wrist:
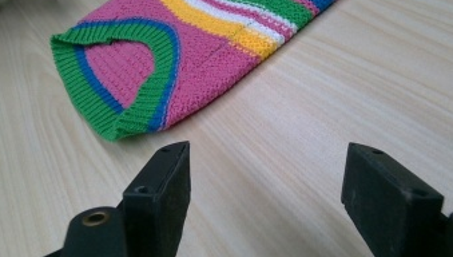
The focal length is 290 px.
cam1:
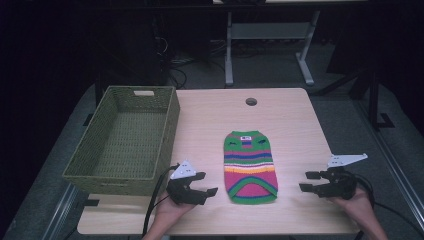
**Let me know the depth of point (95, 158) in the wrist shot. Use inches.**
Maybe 7.1 in.

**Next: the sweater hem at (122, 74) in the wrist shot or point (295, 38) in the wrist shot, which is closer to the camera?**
It's point (295, 38) in the wrist shot.

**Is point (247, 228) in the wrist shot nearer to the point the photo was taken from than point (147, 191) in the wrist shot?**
No.

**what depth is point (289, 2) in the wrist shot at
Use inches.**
Point (289, 2) in the wrist shot sits about 7.4 in away.

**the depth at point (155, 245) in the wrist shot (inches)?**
About 2.6 in from the camera.

